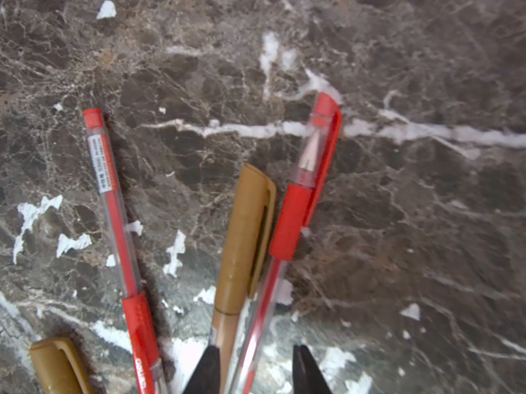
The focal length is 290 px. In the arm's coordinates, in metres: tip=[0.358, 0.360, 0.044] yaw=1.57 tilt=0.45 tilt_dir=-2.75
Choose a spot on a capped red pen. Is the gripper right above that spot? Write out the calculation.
Capped red pen: pixel (269, 296)
Going straight down, the gripper lands at: (264, 296)
Gap right in the picture ≈ 0.002 m
Gap up in the picture ≈ 0.000 m
Picture right, in the arm's axes = (cos(yaw), sin(yaw)) = (cos(1.57), sin(1.57)) = (0.001, 1.000)
Picture up, in the arm's axes = (-sin(yaw), cos(yaw)) = (-1.000, 0.001)
Move = gap right * picture right + gap up * picture up = 0.002 * (0.001, 1.000) + 0.000 * (-1.000, 0.001) = (0.000, 0.002) m
Target = tip + move = (0.358, 0.360) + (0.000, 0.002) = (0.358, 0.362) m
Length of the move = sqrt(0.000^2 + 0.002^2) = 0.002 m
Lined up (within 0.02 m)? 0.002 < 0.02, so yes
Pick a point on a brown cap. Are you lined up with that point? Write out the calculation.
Brown cap: pixel (246, 237)
Going straight down, the gripper lands at: (264, 296)
Gap right in the picture ≈ -0.007 m
Gap up in the picture ≈ 0.025 m
Picture right, in the arm's axes = (cos(yaw), sin(yaw)) = (cos(1.57), sin(1.57)) = (0.001, 1.000)
Picture up, in the arm's axes = (-sin(yaw), cos(yaw)) = (-1.000, 0.001)
Move = gap right * picture right + gap up * picture up = -0.007 * (0.001, 1.000) + 0.025 * (-1.000, 0.001) = (-0.025, -0.007) m
Target = tip + move = (0.358, 0.360) + (-0.025, -0.007) = (0.333, 0.353) m
Length of the move = sqrt((-0.025)^2 + (-0.007)^2) = 0.026 m
Lined up (within 0.02 m)? 0.026 >= 0.02, so no
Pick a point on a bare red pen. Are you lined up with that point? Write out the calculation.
Bare red pen: pixel (113, 207)
Going straight down, the gripper lands at: (264, 296)
Gap right in the picture ≈ -0.071 m
Gap up in the picture ≈ 0.035 m
Picture right, in the arm's axes = (cos(yaw), sin(yaw)) = (cos(1.57), sin(1.57)) = (0.001, 1.000)
Picture up, in the arm's axes = (-sin(yaw), cos(yaw)) = (-1.000, 0.001)
Move = gap right * picture right + gap up * picture up = -0.071 * (0.001, 1.000) + 0.035 * (-1.000, 0.001) = (-0.035, -0.071) m
Target = tip + move = (0.358, 0.360) + (-0.035, -0.071) = (0.323, 0.289) m
Length of the move = sqrt((-0.035)^2 + (-0.071)^2) = 0.079 m
Lined up (within 0.02 m)? 0.079 >= 0.02, so no
